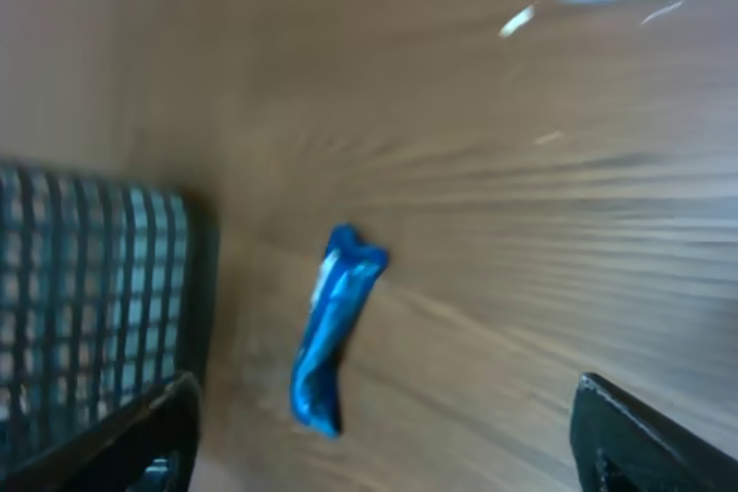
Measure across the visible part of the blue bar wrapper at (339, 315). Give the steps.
Physical span ≈ 16.7 cm
Endpoints: (308, 425), (360, 242)
Span in the image = √((360 - 308)² + (425 - 242)²) = 190 px
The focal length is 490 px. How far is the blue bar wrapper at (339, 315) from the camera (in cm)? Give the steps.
Distance from the camera = focal length × physical span / span in the image = 490 × 16.7 / 190 = 43.1 cm
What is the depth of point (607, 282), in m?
0.281
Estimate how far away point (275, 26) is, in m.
0.522
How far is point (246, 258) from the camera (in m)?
0.543
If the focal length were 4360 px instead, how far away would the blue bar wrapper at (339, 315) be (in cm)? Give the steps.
Distance from the camera = focal length × physical span / span in the image = 4360 × 16.7 / 190 = 383.2 cm
